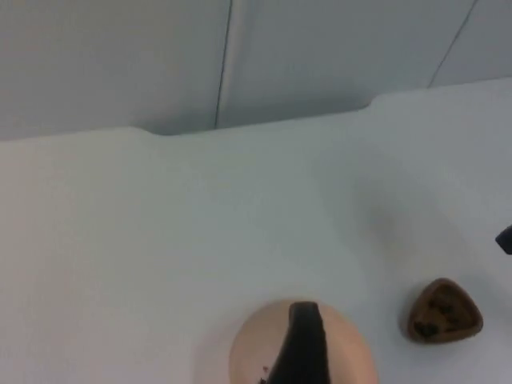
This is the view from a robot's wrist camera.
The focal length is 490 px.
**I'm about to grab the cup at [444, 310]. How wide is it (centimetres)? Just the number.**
8.5

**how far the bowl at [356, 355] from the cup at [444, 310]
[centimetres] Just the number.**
16.8

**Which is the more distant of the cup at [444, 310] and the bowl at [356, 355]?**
cup

